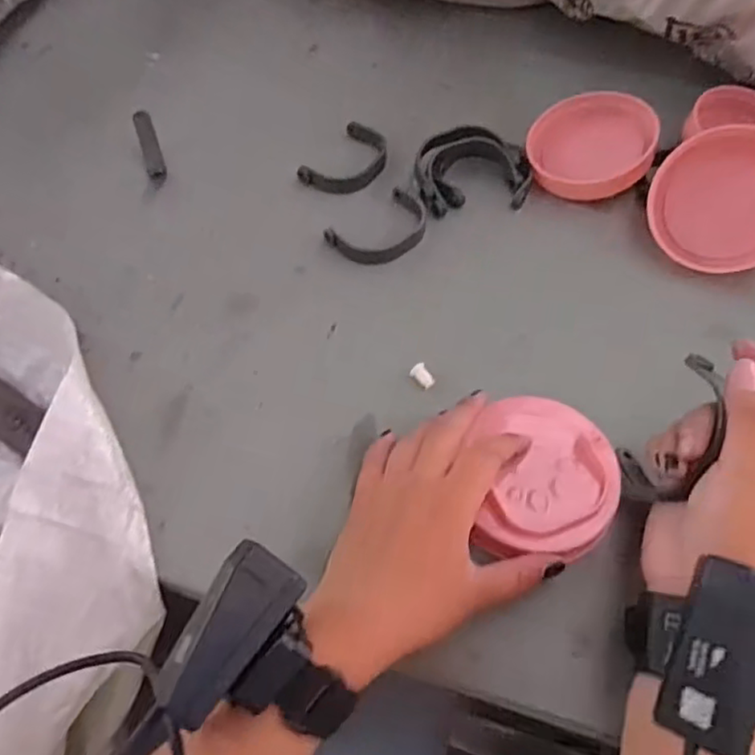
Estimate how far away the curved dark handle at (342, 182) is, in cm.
52.3
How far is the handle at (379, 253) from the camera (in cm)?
47.9
